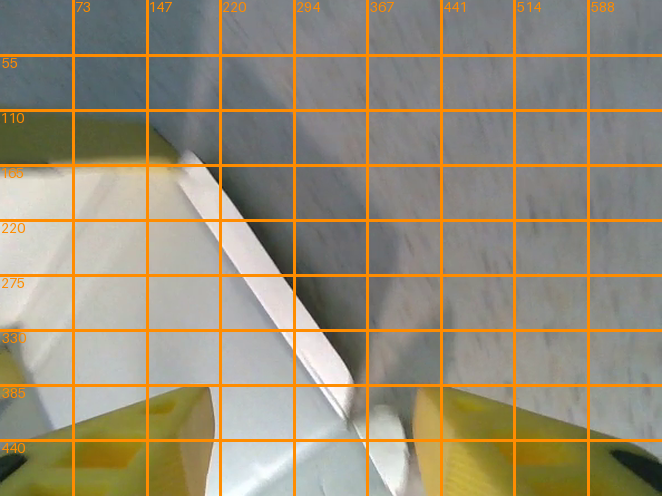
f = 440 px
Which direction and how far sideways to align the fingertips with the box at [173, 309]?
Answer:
Left 6.5cm
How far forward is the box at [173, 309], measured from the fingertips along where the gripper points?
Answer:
10.4cm
